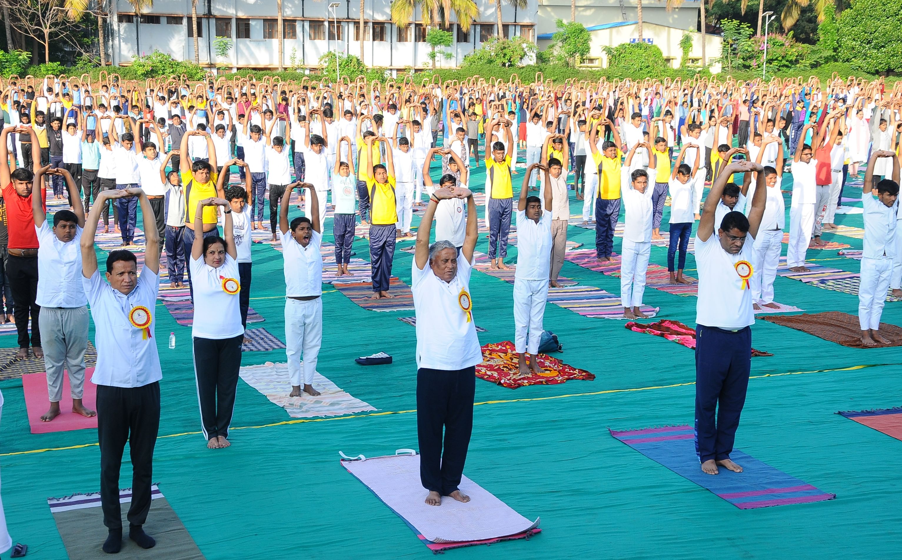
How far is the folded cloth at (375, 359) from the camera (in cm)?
941.4
